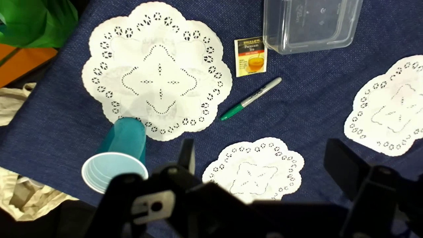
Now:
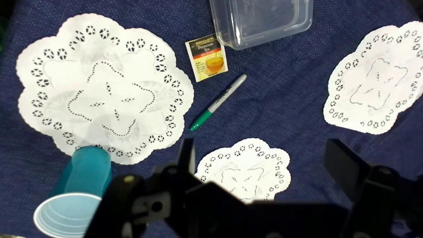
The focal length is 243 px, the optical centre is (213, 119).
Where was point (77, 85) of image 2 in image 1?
[134, 62]
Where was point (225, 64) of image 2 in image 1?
[265, 66]
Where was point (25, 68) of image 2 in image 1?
[96, 40]
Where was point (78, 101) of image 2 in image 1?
[131, 75]
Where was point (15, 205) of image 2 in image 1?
[55, 158]
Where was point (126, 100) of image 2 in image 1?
[171, 83]
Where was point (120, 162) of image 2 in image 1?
[153, 137]
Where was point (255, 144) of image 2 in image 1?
[276, 144]
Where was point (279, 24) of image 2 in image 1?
[322, 38]
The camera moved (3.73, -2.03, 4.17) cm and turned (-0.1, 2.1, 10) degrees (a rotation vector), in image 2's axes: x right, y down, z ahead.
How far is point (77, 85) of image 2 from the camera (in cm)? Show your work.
Same point in image 1: (134, 62)
Lens distortion: small
Without the rotation = (134, 62) rotated by (0.1, -2.1, -10) degrees = (115, 76)
Disparity in x = 115 - 77 = 38 px
Pixels from centre = 115 - 213 = -98 px
Depth = (focal length · move right - pixels from centre · move ahead) / disparity = (243 · 3.73 - (-98) · 4.17) / 38 = (906.39 - (-408.66)) / 38 = 1315.05 / 38 = 34.6 cm
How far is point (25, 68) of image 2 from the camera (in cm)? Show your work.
Same point in image 1: (96, 40)
Lens distortion: small
Without the rotation = (96, 40) rotated by (0.1, -2.1, -10) degrees = (72, 61)
Disparity in x = 72 - 25 = 47 px
Pixels from centre = 72 - 213 = -141 px
Depth = (focal length · move right - pixels from centre · move ahead) / disparity = (243 · 3.73 - (-141) · 4.17) / 47 = (906.39 - (-587.97)) / 47 = 1494.36 / 47 = 31.8 cm
